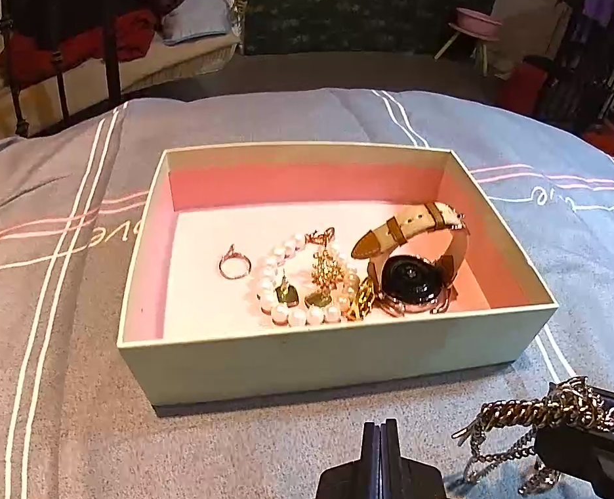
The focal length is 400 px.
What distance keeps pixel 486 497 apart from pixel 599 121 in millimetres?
2577

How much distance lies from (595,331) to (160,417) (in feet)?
0.878

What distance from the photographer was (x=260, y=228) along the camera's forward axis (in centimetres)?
26.8

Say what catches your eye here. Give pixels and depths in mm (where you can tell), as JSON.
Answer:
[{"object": "grey-blue bedspread", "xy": [20, 412]}, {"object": "watch", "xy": [414, 280], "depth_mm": 230}, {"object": "ring", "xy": [237, 265]}, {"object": "pearl bracelet", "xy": [287, 308]}, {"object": "open pale green box", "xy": [315, 356], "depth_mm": 161}]

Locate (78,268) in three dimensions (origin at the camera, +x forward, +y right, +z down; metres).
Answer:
(0.252, -0.162, 0.005)

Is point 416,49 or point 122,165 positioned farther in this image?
point 416,49

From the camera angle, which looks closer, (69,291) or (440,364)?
(440,364)

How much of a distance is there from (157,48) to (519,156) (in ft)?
4.209

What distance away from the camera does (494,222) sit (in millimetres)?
222

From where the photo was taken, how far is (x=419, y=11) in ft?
7.935

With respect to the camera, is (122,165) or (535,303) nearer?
(535,303)

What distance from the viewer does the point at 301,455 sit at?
0.156 metres

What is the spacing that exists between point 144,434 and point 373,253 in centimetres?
14.2

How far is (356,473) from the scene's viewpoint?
0.285 feet

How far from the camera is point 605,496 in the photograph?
0.070 m

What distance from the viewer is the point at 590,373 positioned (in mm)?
191

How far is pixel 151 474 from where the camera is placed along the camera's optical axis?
0.146m

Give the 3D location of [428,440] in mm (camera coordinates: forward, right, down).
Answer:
(163, 54, 87)
